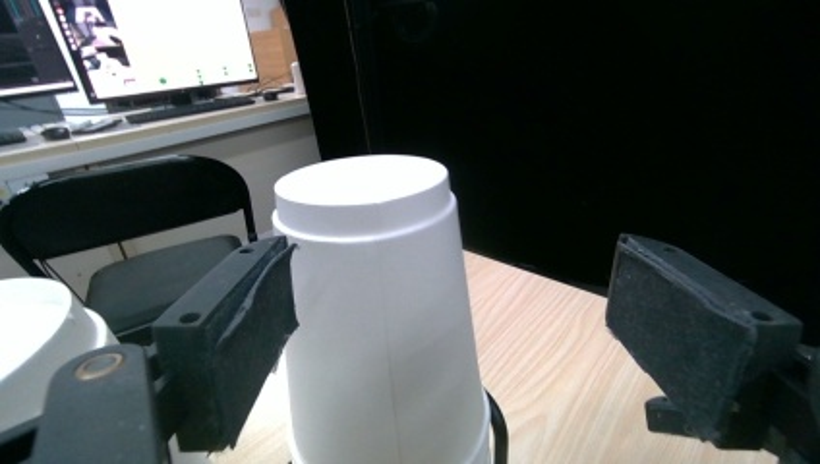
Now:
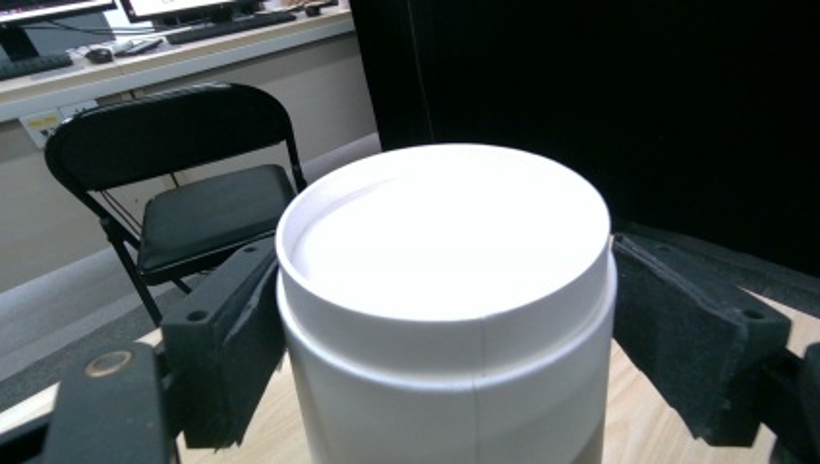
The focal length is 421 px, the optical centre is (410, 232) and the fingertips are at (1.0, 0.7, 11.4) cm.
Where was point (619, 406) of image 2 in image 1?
[540, 404]
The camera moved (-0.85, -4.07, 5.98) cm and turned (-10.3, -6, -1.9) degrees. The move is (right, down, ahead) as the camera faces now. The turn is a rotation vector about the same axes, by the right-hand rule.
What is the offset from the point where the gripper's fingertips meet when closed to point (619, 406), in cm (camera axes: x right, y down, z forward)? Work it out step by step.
In image 1: (540, 404)
Lens distortion: small
With the camera's turn undone = (540, 404) rotated by (10.3, 6, 1.9) degrees = (577, 330)
Disparity in y = 330 - 406 = -76 px
Pixels from centre = 330 - 232 = 98 px
Depth = (focal length * move down - pixels from centre * move ahead) / disparity = (421 * (-4.07) - 98 * 5.98) / (-76) = (-1713.47 - 586.04) / (-76) = -2299.51 / (-76) = 30.3 cm
Right of the camera: about 15.2 cm
Down from the camera: about 12.7 cm
From the fingertips = (right, down, depth) - fingertips = (15.2, 12.7, 30.3) - (1.0, 0.7, 11.4) = (14.2, 12.0, 18.9) cm
Between the fingers? no
